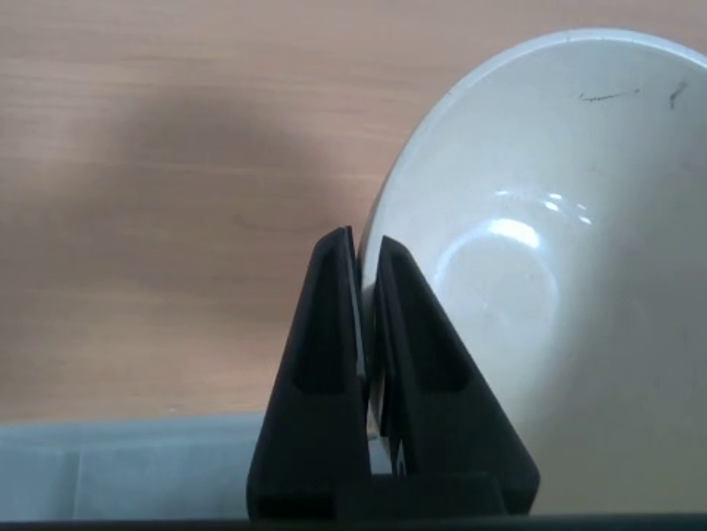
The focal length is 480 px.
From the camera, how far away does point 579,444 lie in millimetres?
155

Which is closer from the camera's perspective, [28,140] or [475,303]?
[475,303]

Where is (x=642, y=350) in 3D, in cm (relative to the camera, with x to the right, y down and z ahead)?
(9.2, 2.7, 15.7)

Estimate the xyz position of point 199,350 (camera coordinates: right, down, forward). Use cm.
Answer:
(-7.7, 4.2, 23.5)

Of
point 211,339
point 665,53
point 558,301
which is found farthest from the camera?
point 211,339

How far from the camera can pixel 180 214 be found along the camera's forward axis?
0.263 metres

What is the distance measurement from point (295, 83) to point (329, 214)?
0.344ft

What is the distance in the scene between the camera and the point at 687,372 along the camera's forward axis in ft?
0.491

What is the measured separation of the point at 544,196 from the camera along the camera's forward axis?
6.27 inches

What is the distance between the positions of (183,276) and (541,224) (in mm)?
176

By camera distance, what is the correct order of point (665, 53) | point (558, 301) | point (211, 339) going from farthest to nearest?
point (211, 339) → point (558, 301) → point (665, 53)

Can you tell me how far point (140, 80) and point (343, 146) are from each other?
0.442 feet

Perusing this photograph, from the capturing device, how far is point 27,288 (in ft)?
0.735

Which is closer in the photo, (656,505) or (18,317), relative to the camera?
(656,505)

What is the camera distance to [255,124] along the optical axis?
304 millimetres

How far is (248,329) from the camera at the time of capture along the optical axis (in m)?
0.247

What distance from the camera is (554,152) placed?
149 mm

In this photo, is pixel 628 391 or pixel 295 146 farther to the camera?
pixel 295 146

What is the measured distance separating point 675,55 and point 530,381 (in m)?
0.101

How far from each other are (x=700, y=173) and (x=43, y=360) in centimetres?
26.3

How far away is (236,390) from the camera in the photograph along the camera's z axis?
0.763 feet

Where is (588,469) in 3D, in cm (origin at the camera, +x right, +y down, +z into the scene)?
(7.2, 6.3, 15.0)

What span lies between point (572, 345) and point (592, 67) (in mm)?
87
